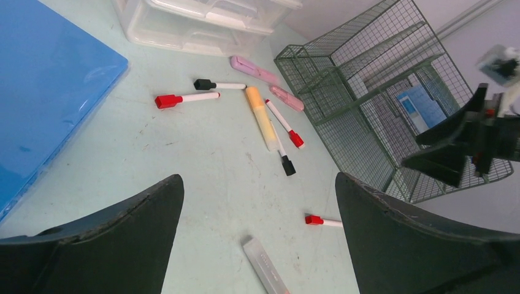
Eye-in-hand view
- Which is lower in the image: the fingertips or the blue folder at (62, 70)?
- the fingertips
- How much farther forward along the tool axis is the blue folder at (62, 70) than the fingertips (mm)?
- 153 mm
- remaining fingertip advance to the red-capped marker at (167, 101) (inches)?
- 6.8 in
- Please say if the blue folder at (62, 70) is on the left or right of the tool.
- left
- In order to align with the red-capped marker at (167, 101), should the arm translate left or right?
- left
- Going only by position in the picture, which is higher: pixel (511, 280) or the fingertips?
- the fingertips
